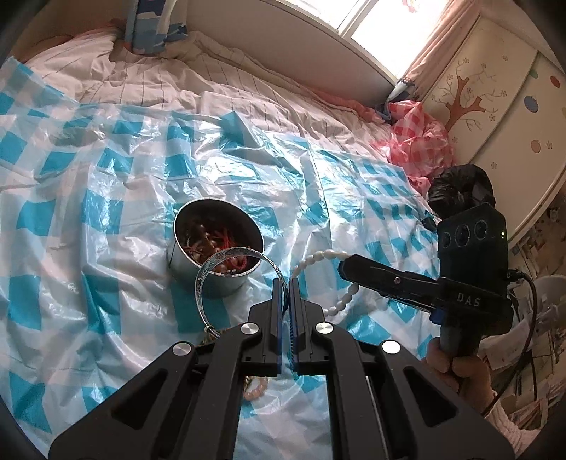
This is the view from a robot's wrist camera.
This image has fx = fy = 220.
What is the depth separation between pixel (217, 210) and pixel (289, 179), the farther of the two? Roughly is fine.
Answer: 173 millimeters.
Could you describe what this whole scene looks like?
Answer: A black gripper reaches over a bed or similar surface covered with a shiny blue and white checked plastic sheet. A round metal container with reddish items inside sits on the sheet, and loops of bracelets or beads are near the gripper. A bright window is at the top, and a hand holds a black handle on the right.
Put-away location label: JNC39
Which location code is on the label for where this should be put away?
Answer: The put-away location code is JNC39.
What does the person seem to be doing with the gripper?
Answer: Picking up bracelets or beaded jewellery
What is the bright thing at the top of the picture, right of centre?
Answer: A window
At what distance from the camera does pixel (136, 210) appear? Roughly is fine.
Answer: 214 millimeters.
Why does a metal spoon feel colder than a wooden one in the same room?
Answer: Metal conducts heat away from your hand faster than wood does.
